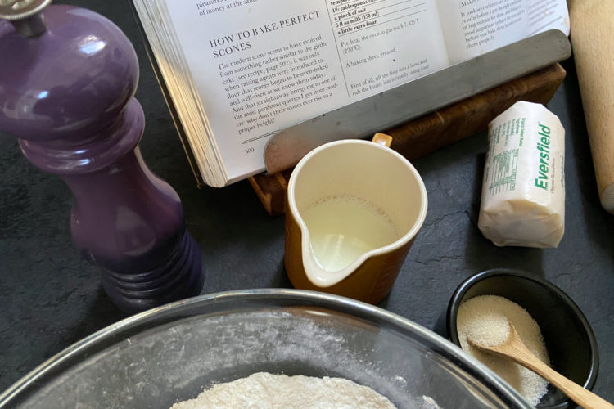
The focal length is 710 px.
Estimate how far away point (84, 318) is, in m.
0.470
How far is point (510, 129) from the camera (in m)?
0.519
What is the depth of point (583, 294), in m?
0.506
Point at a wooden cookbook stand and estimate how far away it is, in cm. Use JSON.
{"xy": [438, 128], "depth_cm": 53.2}
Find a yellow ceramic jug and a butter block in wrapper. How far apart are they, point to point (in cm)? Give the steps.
Yellow ceramic jug: at (351, 218), depth ≈ 49.9 cm
Butter block in wrapper: at (524, 178), depth ≈ 48.8 cm
Gap in the image plane ≈ 12.1 cm
Depth gap = 49.9 − 48.8 = 1.1 cm
Distance = √(gap in the image plane² + depth gap²) = √(12.1² + 1.1²) = 12.1 cm
